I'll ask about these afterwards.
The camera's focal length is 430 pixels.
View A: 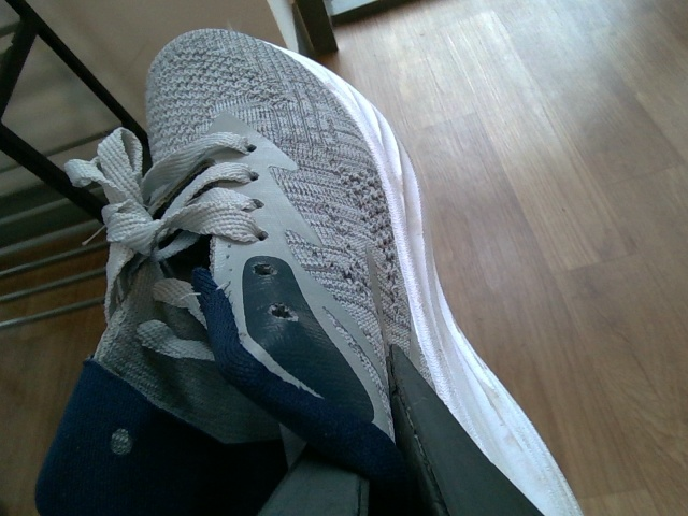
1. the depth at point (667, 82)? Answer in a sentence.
From where the picture was taken, point (667, 82) is about 67 cm away.
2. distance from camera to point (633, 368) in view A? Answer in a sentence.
The picture puts point (633, 368) in view A at a depth of 50 cm.
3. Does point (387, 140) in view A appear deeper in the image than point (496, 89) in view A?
no
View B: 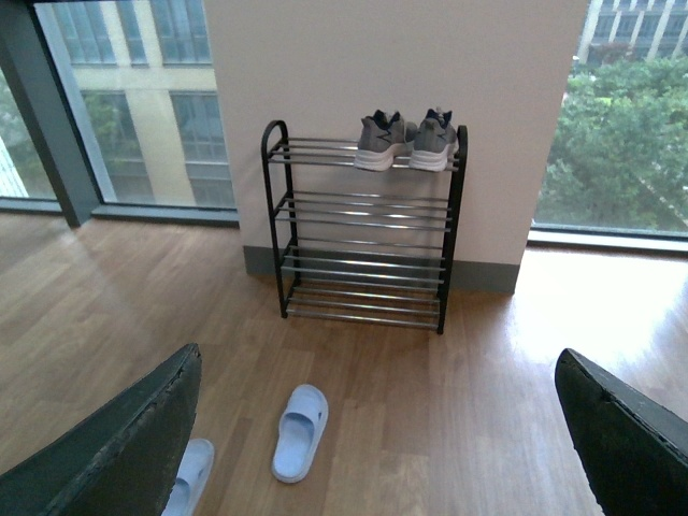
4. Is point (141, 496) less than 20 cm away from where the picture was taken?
yes
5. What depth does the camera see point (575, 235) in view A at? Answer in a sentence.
Relative to the camera, point (575, 235) in view A sits at a depth of 59 cm.
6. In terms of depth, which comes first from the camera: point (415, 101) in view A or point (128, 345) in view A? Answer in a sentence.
Of point (415, 101) in view A and point (128, 345) in view A, the lower depth value goes to point (128, 345) in view A.
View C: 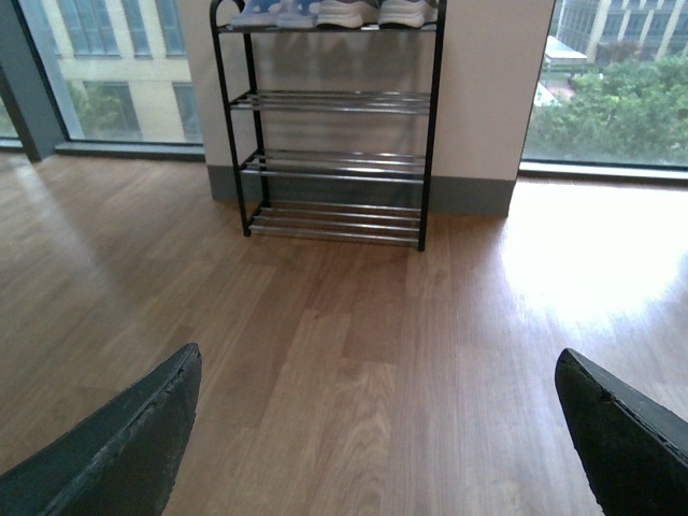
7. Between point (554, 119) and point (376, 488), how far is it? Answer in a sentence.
Point (376, 488) and point (554, 119) sit about 123 cm from each other.
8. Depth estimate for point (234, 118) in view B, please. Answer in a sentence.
The depth of point (234, 118) in view B is 116 cm.
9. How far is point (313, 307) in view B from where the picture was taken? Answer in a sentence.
The camera sees point (313, 307) in view B at a depth of 129 cm.
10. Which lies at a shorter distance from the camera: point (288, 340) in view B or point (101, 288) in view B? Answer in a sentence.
Weighing point (288, 340) in view B against point (101, 288) in view B for camera distance, the nearer is point (288, 340) in view B.
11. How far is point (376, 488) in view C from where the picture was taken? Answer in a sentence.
Relative to the camera, point (376, 488) in view C sits at a depth of 62 cm.
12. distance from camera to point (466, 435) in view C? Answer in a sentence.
Point (466, 435) in view C is at a depth of 68 cm.
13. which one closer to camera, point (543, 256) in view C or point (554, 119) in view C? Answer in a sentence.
Between point (543, 256) in view C and point (554, 119) in view C, the one that comes first in depth is point (543, 256) in view C.
